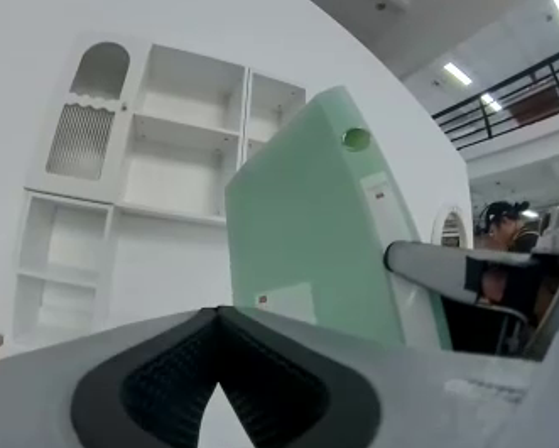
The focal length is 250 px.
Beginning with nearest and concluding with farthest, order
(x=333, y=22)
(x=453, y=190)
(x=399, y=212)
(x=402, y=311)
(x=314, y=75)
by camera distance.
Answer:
(x=402, y=311)
(x=399, y=212)
(x=314, y=75)
(x=333, y=22)
(x=453, y=190)

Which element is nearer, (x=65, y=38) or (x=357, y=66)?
(x=65, y=38)

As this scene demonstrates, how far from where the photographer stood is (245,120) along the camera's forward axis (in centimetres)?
91.3

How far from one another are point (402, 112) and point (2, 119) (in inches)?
99.01

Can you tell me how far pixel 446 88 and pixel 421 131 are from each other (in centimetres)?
510.3

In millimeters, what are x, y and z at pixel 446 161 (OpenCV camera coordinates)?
(1504, -501, 2114)

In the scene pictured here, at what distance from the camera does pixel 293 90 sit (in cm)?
107.5

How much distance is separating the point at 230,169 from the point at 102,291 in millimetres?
644

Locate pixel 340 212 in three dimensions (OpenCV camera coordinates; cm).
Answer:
(6.0, -1.1, 25.7)

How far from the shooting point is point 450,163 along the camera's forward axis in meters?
2.14

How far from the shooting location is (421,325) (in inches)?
7.53

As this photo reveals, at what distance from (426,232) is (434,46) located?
16.190 feet

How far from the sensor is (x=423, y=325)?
7.52 inches

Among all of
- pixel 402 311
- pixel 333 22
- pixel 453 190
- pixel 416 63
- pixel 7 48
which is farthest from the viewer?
pixel 416 63

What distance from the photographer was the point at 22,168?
672 millimetres

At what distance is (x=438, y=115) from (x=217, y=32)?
556.0cm

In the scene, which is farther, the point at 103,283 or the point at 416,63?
the point at 416,63

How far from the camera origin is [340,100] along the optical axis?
0.28 metres

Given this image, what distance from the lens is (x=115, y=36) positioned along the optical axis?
26.13 inches

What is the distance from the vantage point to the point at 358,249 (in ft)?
0.77

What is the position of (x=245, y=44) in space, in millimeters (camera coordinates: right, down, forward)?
(-153, -1000, 1208)

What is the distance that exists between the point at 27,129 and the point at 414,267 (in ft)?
4.20

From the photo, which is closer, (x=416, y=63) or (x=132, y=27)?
(x=132, y=27)
